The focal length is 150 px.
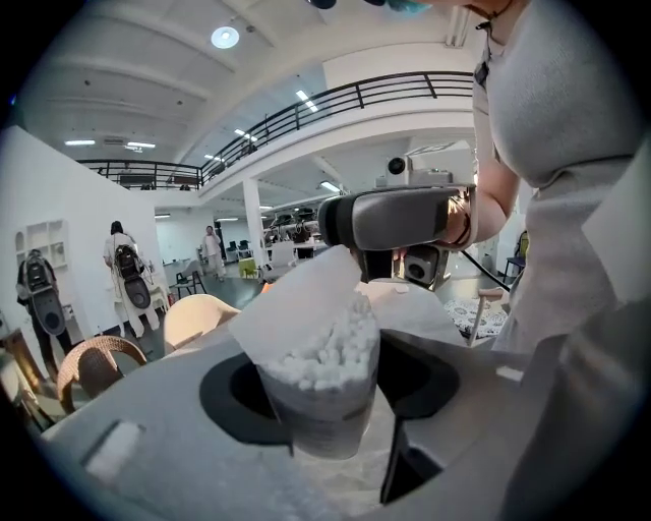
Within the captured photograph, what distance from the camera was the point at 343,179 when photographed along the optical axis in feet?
15.19

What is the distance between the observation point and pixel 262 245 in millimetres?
3294

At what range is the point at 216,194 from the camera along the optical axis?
11.394 feet

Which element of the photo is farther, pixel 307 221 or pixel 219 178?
pixel 219 178

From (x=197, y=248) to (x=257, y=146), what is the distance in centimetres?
397.1

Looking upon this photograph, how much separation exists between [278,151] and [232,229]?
4.75 meters

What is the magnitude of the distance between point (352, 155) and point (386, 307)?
11.870ft

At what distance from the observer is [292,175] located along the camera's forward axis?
3893 millimetres

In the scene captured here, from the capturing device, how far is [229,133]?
4752 millimetres

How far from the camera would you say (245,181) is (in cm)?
300.7

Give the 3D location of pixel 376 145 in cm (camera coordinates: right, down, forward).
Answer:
(96.3, -223.2, 264.5)

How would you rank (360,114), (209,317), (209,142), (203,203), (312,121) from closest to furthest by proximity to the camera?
(209,317), (360,114), (312,121), (203,203), (209,142)

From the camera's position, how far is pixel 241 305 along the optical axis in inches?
92.30

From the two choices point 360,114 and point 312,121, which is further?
point 312,121

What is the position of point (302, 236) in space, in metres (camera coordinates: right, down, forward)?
(-0.554, -0.400, 3.187)

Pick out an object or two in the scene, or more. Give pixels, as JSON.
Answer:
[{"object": "translucent lid", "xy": [296, 306]}, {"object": "clear cotton swab container", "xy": [317, 412]}]

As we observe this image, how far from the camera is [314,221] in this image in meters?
2.73

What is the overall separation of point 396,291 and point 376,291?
74mm
